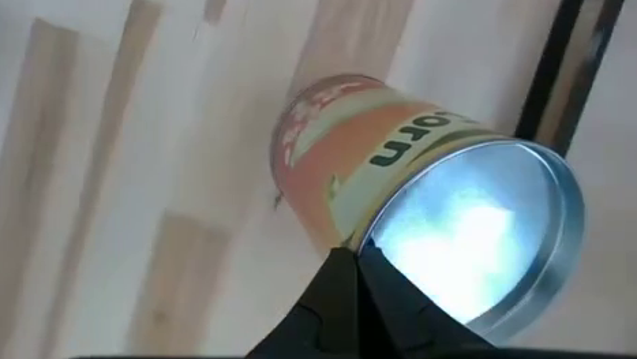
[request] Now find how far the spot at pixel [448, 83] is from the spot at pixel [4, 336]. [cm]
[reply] Close to 26.6 centimetres.
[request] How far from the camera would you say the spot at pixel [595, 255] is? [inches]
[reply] 7.9 inches or so.
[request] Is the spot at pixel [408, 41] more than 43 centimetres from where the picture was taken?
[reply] No.
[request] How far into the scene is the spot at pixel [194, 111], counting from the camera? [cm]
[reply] I'd say 21.7 centimetres.
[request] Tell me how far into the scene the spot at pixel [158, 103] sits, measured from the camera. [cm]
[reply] Maybe 21.5 centimetres.
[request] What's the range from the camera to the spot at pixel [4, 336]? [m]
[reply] It's roughly 0.222 metres from the lens.
